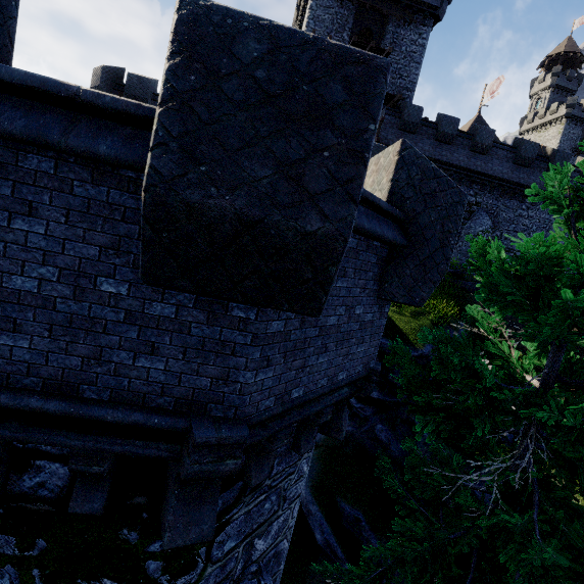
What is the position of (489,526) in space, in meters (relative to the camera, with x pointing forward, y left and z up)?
(5.19, -3.06, -3.62)

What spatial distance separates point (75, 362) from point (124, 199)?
1457 millimetres

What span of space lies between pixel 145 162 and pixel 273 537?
588 centimetres

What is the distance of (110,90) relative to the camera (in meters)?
19.0

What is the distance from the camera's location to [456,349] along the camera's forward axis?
419 centimetres

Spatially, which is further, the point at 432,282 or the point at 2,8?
the point at 432,282

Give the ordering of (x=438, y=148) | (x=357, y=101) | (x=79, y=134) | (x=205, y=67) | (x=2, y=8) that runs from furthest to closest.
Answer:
(x=438, y=148) → (x=2, y=8) → (x=79, y=134) → (x=357, y=101) → (x=205, y=67)

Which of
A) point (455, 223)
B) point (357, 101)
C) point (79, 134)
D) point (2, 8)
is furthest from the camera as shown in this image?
point (455, 223)

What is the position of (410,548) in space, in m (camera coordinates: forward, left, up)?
(4.69, -1.66, -3.58)

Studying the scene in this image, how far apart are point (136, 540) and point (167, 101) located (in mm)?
4329

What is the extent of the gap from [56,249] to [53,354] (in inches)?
35.2

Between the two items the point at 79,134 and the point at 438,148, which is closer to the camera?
the point at 79,134

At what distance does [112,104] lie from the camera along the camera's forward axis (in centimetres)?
243

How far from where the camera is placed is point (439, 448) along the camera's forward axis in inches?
316

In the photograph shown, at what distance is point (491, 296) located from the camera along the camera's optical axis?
488cm

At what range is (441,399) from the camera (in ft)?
19.2

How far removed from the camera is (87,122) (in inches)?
96.7

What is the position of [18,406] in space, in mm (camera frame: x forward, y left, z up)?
(2696, 2234, -936)

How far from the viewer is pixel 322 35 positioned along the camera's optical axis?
962 inches

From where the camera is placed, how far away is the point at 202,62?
1907mm

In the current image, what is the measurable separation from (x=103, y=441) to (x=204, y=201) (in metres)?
2.42

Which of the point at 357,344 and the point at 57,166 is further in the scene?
the point at 357,344

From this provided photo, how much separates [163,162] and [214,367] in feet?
5.84
